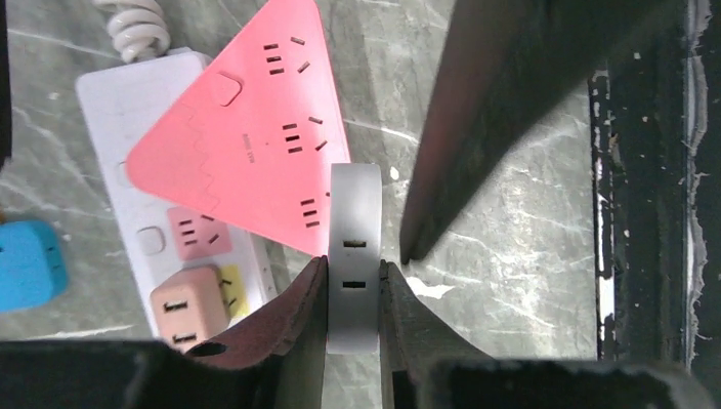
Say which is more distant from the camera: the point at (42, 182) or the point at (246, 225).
the point at (42, 182)
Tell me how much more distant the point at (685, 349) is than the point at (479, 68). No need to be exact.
0.24 metres
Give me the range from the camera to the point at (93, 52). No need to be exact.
0.29 metres
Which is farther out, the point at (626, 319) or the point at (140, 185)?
the point at (626, 319)
